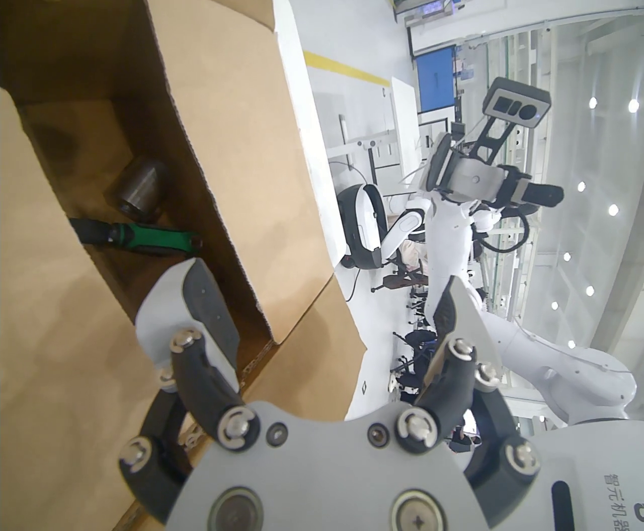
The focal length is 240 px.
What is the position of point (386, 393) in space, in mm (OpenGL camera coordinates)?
(862, -1876, -3468)

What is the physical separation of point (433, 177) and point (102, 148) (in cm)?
31.7

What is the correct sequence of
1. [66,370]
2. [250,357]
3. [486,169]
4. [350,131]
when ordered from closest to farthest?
[66,370] → [250,357] → [486,169] → [350,131]

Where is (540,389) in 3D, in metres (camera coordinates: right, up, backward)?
(0.418, -0.245, -0.443)

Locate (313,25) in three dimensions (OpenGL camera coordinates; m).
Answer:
(-0.118, 1.891, -1.779)

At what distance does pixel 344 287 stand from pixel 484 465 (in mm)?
2225

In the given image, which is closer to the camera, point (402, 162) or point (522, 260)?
point (402, 162)

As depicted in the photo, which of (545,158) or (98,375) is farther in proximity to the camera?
(545,158)

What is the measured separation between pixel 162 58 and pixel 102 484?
0.643 ft

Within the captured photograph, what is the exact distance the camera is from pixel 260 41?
0.162m

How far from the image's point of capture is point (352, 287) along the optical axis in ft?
7.953

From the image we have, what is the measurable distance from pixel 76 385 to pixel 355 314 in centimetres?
248.7

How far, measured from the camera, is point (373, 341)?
2.963 metres

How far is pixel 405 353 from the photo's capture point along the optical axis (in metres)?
4.066

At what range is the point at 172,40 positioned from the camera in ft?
0.357

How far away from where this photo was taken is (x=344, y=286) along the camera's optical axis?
2.278 metres

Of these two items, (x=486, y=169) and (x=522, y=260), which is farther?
(x=522, y=260)

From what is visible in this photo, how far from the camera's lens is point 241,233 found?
155 mm

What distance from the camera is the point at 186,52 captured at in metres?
0.116

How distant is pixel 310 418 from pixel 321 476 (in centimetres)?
18.2

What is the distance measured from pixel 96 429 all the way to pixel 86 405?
1.2 centimetres

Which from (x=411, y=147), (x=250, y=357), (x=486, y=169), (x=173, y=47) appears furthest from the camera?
(x=411, y=147)

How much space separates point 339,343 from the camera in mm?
270
